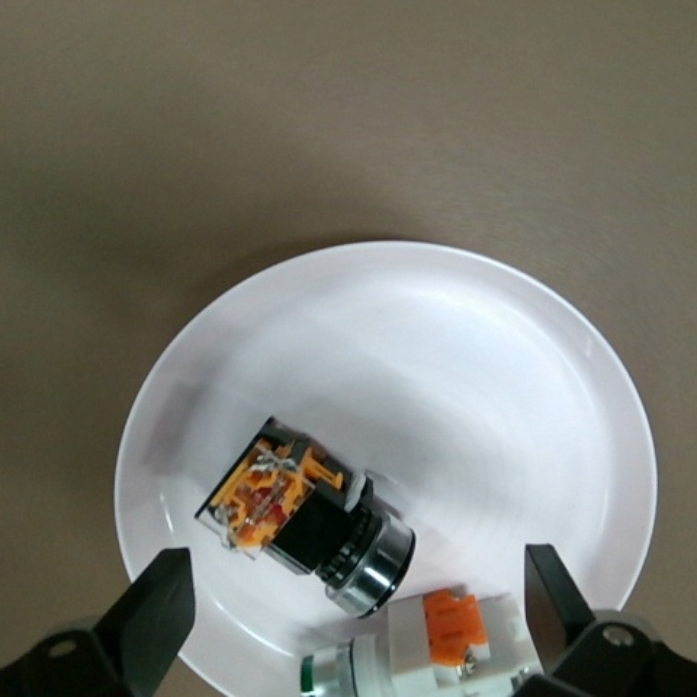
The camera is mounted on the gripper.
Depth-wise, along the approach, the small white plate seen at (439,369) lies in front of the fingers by 37 millimeters.
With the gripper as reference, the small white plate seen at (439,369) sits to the right.
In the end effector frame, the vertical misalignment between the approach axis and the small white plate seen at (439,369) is 49 millimeters up.
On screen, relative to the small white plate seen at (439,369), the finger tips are lower.
